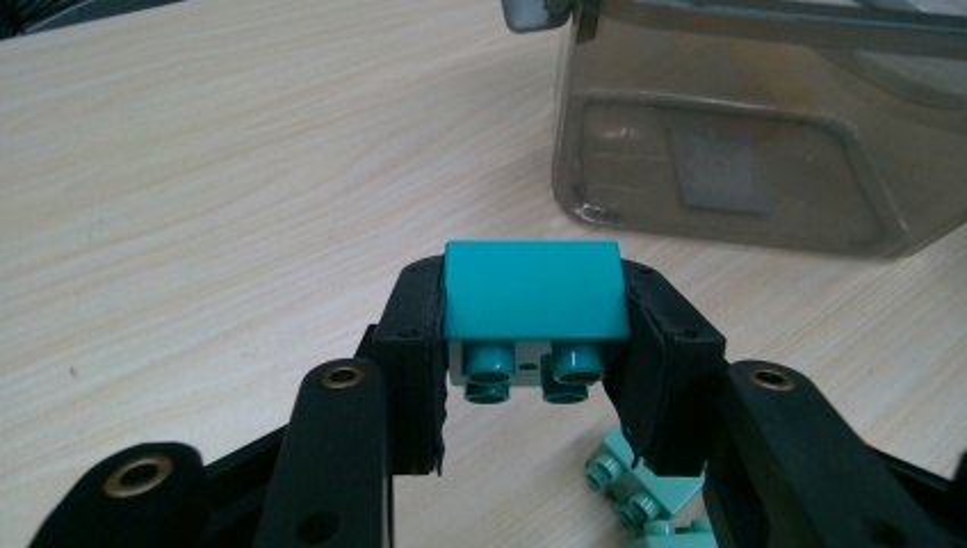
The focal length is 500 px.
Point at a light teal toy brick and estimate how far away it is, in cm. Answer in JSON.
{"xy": [534, 313], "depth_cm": 9.0}
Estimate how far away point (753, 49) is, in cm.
16.1
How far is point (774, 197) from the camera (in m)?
0.23
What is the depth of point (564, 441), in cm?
20.0
